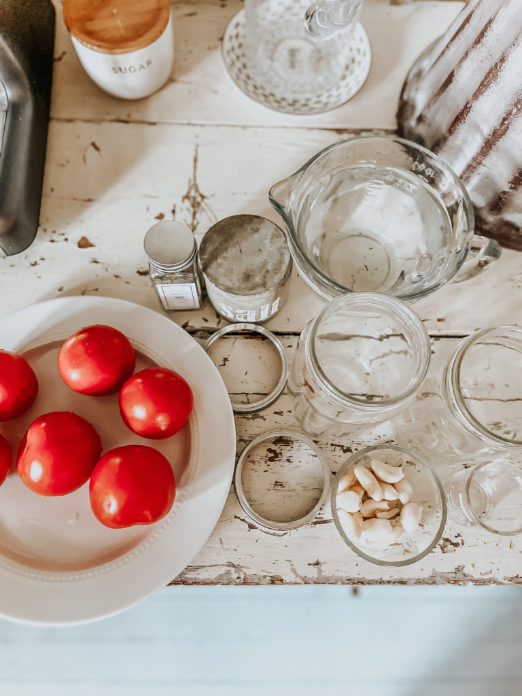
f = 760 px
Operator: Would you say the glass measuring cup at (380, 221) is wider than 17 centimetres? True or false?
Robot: false
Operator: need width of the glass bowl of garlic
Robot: 9.5 centimetres
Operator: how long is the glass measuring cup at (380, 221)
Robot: 18.8 centimetres
